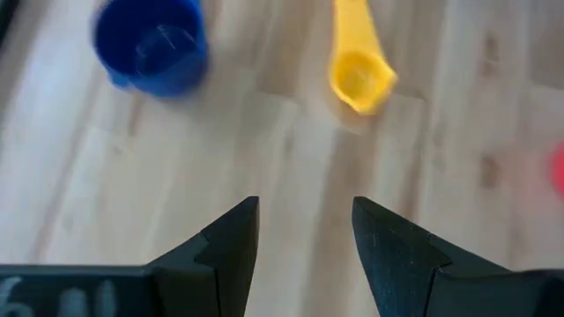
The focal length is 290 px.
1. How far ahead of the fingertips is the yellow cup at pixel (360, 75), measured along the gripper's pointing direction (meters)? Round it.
roughly 0.18 m
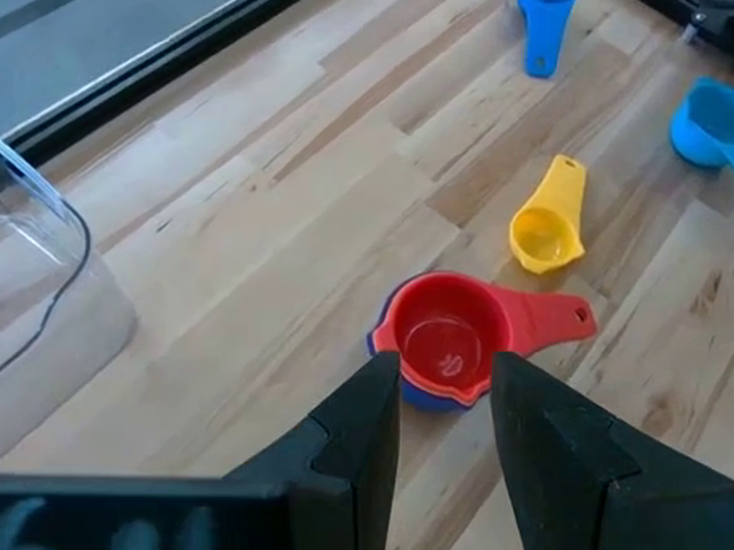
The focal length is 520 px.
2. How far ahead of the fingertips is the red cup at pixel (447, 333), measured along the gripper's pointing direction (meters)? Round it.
roughly 0.19 m
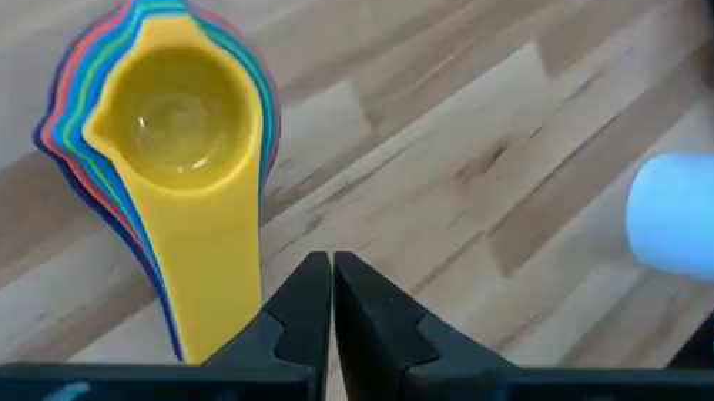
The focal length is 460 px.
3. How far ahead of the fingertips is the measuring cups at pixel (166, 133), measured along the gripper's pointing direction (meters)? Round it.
roughly 0.06 m
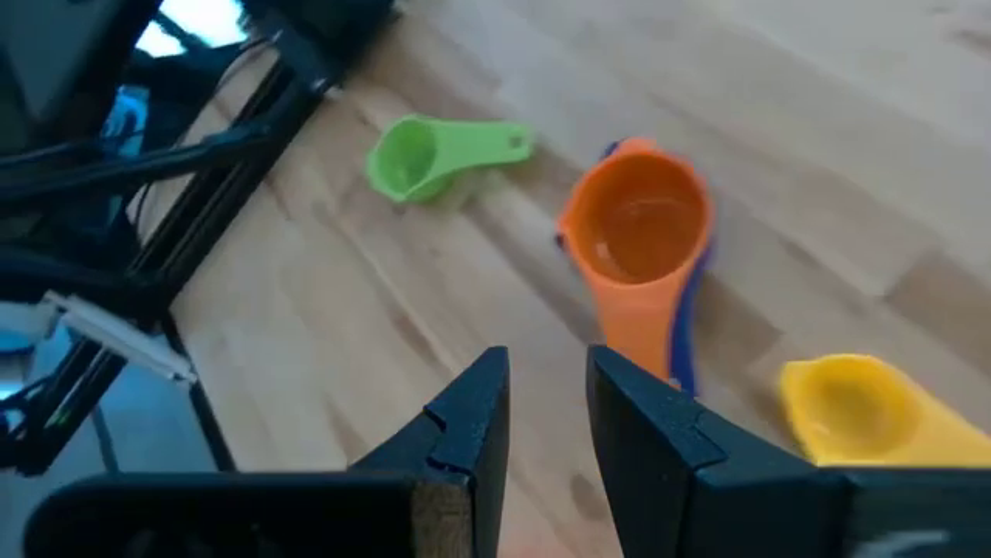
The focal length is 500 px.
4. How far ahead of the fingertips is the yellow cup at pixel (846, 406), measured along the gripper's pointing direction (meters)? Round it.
roughly 0.12 m
